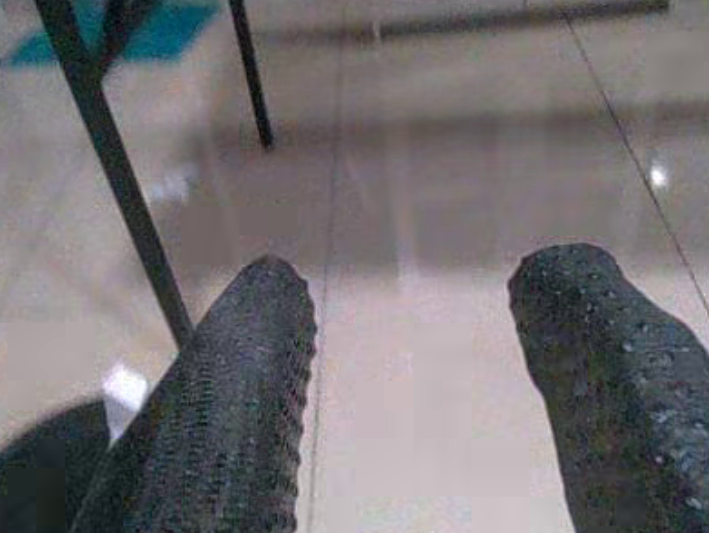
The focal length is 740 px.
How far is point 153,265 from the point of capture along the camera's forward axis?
2.885 ft

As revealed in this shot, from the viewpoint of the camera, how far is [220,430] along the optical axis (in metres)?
0.065

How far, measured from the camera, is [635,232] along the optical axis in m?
1.107

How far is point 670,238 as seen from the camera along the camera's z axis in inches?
42.87

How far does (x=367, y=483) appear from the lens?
87.8cm

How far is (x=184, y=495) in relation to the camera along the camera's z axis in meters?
0.062

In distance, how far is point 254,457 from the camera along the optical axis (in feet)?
0.212

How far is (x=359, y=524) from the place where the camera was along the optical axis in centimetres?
84.4
